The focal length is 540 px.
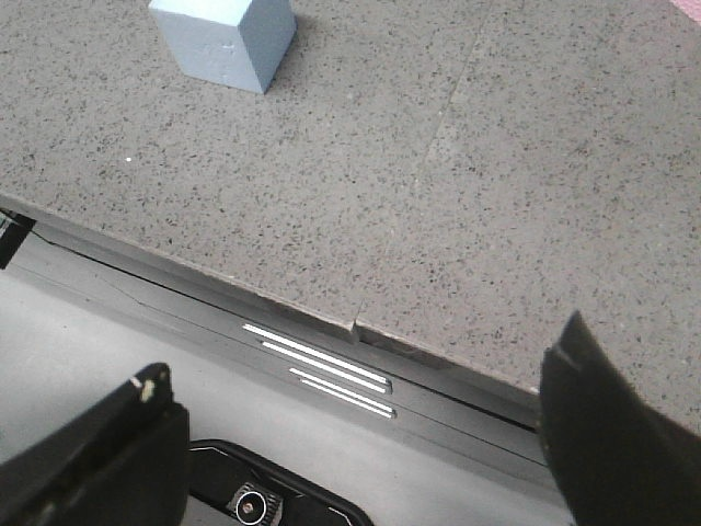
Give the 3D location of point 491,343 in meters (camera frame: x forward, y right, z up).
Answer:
(0.280, 0.075, -0.048)

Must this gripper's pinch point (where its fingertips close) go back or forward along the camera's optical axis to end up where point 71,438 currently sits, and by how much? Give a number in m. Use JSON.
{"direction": "back", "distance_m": 0.033}

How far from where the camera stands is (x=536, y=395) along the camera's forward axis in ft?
0.88

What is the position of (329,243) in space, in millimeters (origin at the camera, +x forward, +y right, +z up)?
(311, -10, 4)

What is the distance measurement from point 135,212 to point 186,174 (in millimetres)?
38

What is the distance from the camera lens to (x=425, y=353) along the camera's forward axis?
0.29m

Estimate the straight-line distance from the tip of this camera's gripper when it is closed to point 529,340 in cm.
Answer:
18.7

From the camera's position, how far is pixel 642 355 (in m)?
0.27

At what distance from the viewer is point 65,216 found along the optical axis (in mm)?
336

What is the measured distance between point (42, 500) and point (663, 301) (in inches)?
11.50

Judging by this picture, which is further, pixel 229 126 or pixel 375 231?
pixel 229 126

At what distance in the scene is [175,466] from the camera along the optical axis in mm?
111

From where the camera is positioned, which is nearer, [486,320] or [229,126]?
[486,320]

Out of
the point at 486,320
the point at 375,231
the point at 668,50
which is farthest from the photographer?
the point at 668,50

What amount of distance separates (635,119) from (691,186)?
0.05 meters

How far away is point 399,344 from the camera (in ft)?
0.96

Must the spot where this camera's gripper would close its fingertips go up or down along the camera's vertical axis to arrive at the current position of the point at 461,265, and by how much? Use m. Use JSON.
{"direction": "up", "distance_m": 0.023}

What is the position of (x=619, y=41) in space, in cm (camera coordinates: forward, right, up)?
(34.7, 17.4, 13.3)

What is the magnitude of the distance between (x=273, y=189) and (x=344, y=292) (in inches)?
3.17

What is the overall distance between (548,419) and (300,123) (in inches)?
10.71

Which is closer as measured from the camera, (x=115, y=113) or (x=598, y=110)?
(x=598, y=110)

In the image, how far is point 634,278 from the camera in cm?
28.6

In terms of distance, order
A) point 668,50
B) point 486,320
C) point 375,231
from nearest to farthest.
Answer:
point 486,320, point 375,231, point 668,50

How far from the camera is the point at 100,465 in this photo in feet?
0.27

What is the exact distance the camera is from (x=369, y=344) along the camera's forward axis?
31.5 centimetres

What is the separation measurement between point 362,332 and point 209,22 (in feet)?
0.64

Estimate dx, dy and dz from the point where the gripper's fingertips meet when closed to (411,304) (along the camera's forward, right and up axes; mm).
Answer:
(176, 32, 3)
